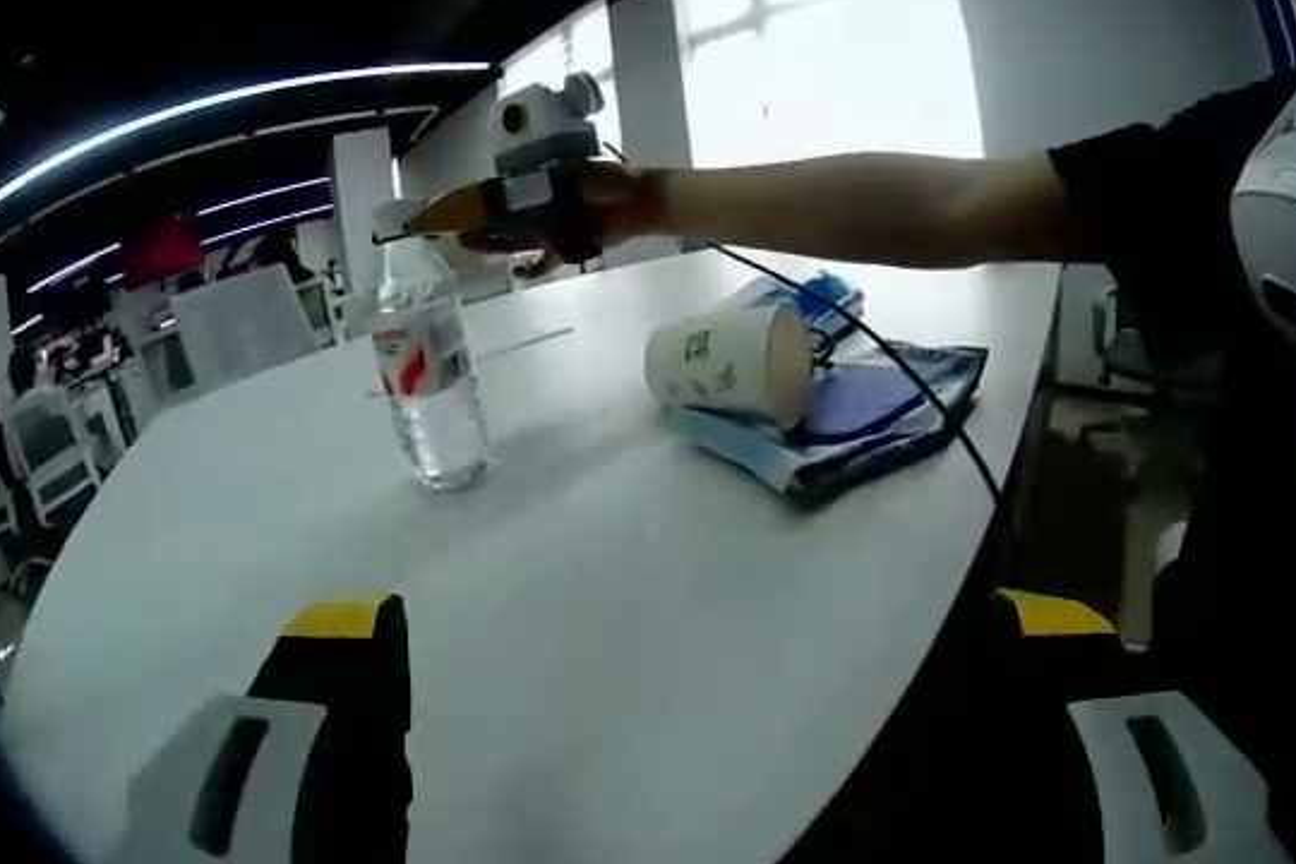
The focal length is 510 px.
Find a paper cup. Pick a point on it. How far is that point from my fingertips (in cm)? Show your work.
Where the fingertips would meet: at (702, 560), depth: about 12.4 cm
Paper cup: at (721, 361), depth: about 27.3 cm
Ahead = object depth - fingertip depth = 27.3 - 12.4 = 14.9 cm
Right of the fingertips: about 0.7 cm
Down from the fingertips: about -5.2 cm
Total distance = sqrt(ahead^2 + right^2 + down^2) = sqrt(14.9^2 + 0.7^2 + (-5.2)^2) = 15.8 cm
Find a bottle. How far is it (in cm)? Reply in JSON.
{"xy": [416, 306], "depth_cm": 25.0}
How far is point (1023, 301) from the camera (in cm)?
59.4
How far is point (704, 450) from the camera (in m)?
0.309
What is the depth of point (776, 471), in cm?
23.9
